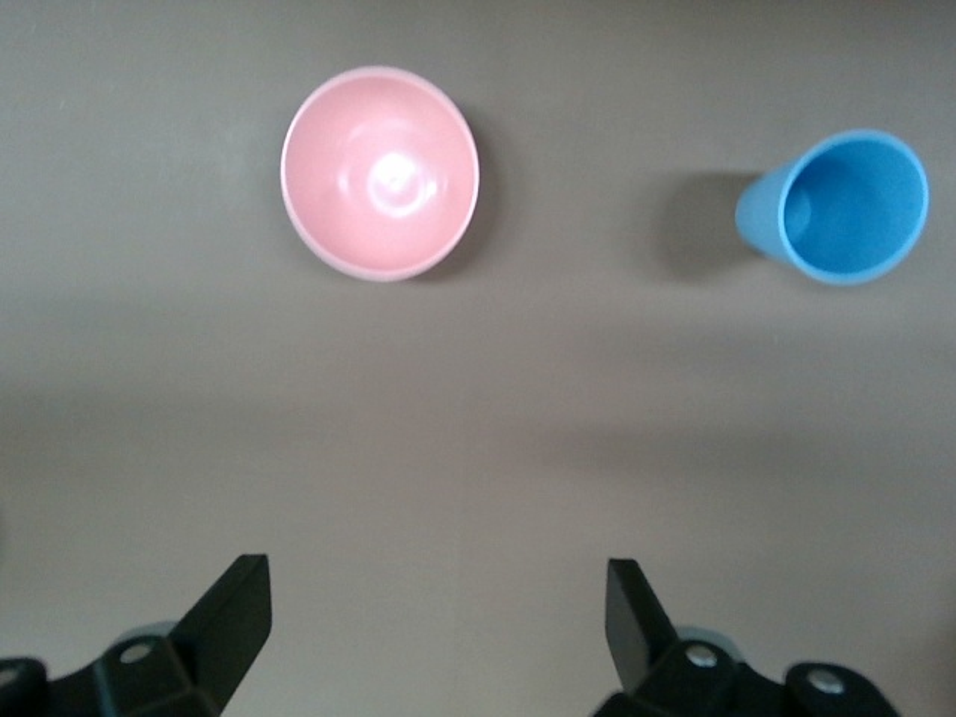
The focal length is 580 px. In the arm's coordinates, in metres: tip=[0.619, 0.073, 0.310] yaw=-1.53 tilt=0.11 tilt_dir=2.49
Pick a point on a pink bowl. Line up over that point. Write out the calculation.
Pink bowl: at (380, 157)
Spot straight below the gripper: (490, 359)
Gap right in the image ≈ -0.079 m
Gap up in the image ≈ 0.154 m
Image right, in the arm's axes = (cos(yaw), sin(yaw)) = (cos(-1.53), sin(-1.53)) = (0.041, -0.999)
Image up, in the arm's axes = (-sin(yaw), cos(yaw)) = (0.999, 0.041)
Move = gap right × image right + gap up × image up = -0.079 × (0.041, -0.999) + 0.154 × (0.999, 0.041) = (0.151, 0.085) m
New position = tip + move = (0.619, 0.073) + (0.151, 0.085) = (0.770, 0.158) m
Distance to move = √(0.151² + 0.085²) = 0.173 m
Lined up already (within 0.02 m)? 0.173 ≥ 0.02, so no
